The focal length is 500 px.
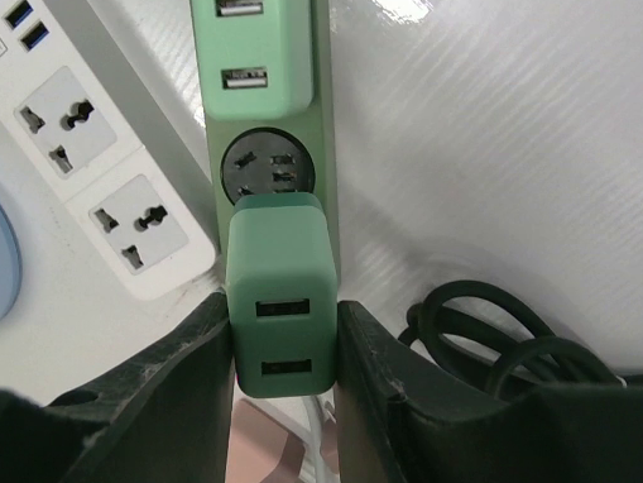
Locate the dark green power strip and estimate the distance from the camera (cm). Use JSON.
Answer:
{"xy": [322, 92], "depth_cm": 17.5}

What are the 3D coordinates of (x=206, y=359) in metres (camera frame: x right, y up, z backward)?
(-0.023, -0.023, -0.096)

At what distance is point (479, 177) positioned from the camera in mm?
206

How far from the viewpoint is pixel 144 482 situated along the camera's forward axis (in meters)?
0.06

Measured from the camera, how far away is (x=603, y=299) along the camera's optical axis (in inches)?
8.54

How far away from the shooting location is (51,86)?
18.5 centimetres

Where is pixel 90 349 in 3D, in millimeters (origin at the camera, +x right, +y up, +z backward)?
(-128, -60, -267)

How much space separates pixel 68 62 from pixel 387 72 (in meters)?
0.12

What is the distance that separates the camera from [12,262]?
245mm

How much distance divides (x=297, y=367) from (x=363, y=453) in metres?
0.03

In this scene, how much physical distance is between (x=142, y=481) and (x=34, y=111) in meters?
0.18

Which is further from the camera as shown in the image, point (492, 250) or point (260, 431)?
point (260, 431)

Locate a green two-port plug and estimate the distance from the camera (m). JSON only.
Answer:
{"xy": [282, 305], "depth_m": 0.114}

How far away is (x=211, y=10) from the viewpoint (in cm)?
12.4

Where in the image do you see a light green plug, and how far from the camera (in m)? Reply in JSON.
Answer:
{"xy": [249, 47], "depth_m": 0.126}

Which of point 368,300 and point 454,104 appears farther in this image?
point 368,300

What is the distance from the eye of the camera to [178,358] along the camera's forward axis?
8.8 centimetres

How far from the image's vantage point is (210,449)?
4.06 inches

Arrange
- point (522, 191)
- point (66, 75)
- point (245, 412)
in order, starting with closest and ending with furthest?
1. point (66, 75)
2. point (522, 191)
3. point (245, 412)

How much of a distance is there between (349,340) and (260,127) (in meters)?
0.10
